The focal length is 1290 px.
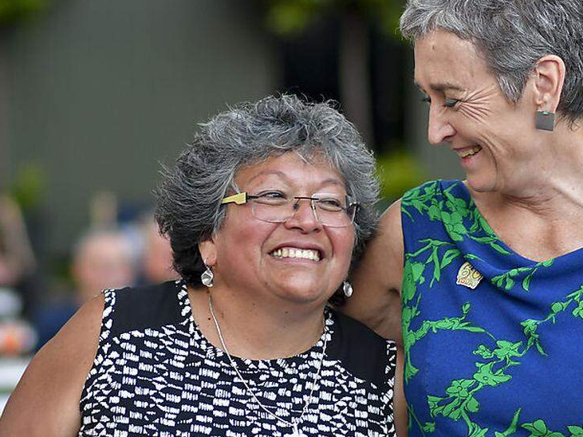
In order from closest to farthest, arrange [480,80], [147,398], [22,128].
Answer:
[480,80]
[147,398]
[22,128]

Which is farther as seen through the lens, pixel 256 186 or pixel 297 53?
pixel 297 53

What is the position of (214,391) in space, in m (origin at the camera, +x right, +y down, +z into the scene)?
(-0.15, 0.35, 2.57)

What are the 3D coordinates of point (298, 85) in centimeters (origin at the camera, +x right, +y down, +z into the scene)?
(8, -139, 1352)

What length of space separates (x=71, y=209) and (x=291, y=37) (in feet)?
9.63

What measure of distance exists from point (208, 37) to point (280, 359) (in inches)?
440

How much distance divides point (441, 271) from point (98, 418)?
2.45 ft

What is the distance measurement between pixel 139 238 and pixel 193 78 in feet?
12.1

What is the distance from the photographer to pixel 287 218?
2535 mm

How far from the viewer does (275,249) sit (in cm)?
255

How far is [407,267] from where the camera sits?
247 centimetres

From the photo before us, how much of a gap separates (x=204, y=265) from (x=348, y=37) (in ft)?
36.2

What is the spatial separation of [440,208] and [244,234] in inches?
15.5

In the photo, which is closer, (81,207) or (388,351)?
(388,351)

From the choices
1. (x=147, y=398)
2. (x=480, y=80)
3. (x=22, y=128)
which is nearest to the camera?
(x=480, y=80)

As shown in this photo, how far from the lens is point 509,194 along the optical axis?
2.32 meters

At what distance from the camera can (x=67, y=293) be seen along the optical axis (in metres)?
9.19

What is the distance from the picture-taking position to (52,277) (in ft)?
42.4

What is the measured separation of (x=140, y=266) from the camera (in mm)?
8346

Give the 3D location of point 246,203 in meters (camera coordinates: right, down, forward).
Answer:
(-0.09, -0.03, 2.58)

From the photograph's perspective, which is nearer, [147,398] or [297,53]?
[147,398]

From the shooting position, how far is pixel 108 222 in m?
11.9

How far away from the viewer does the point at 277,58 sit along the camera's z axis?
1369 centimetres
